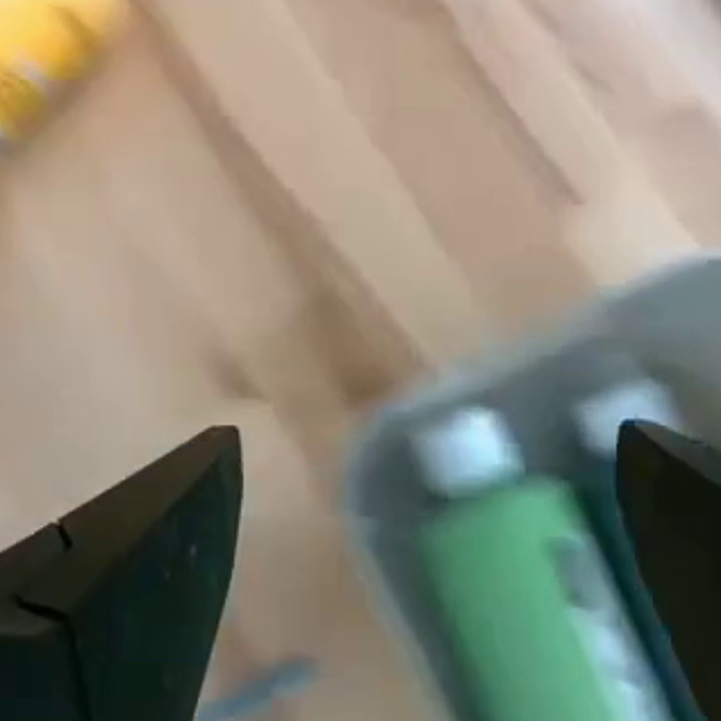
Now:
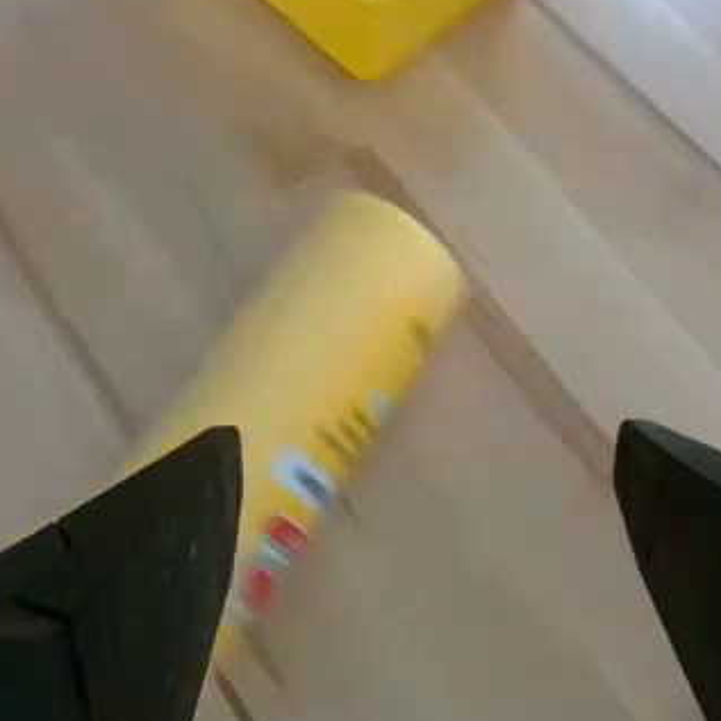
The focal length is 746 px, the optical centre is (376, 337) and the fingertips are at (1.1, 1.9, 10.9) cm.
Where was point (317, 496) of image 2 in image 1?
out of view
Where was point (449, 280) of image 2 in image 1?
out of view
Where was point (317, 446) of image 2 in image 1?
out of view
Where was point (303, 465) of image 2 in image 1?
out of view
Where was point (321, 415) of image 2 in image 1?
out of view
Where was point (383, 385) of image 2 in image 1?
[38, 58]
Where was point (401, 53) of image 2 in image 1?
out of view
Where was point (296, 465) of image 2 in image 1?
out of view
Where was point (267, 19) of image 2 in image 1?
out of view
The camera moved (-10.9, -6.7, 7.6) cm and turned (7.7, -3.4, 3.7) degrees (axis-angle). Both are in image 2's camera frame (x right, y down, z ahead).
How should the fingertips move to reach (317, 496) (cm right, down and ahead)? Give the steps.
In image 1: out of view, so can't triangulate
Estimated depth ≈ 18.3 cm
Right of the camera = (x − centre x) × depth / focal length = (317 − 376) × 18.3 / 746 = -1.4 cm
Down from the camera = (y − centre y) × depth / focal length = (496 − 337) × 18.3 / 746 = 3.9 cm
Offset = (right, down, depth) − fingertips = (-1.4, 3.9, 18.3) − (1.1, 1.9, 10.9) = (-2.5, 2.0, 7.4) cm
Is that point where the fingertips would close? no
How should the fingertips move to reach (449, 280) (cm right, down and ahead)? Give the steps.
In image 1: out of view, so can't triangulate
Estimated depth ≈ 20.2 cm
Right of the camera = (x − centre x) × depth / focal length = (449 − 376) × 20.2 / 746 = 2.0 cm
Down from the camera = (y − centre y) × depth / focal length = (280 − 337) × 20.2 / 746 = -1.5 cm
Offset = (right, down, depth) − fingertips = (2.0, -1.5, 20.2) − (1.1, 1.9, 10.9) = (0.9, -3.4, 9.3) cm
Is that point where the fingertips would close? no
